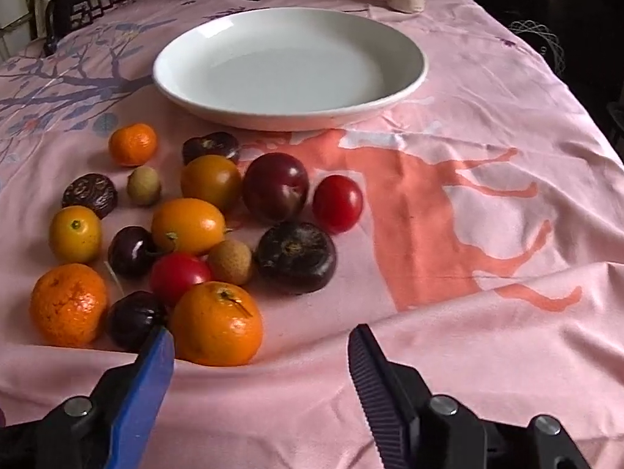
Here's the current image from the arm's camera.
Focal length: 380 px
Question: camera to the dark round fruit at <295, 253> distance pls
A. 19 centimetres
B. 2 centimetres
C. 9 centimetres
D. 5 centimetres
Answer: A

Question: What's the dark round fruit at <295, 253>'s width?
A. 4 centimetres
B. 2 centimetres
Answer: A

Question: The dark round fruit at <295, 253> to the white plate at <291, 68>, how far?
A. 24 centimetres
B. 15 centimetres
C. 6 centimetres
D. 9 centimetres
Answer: A

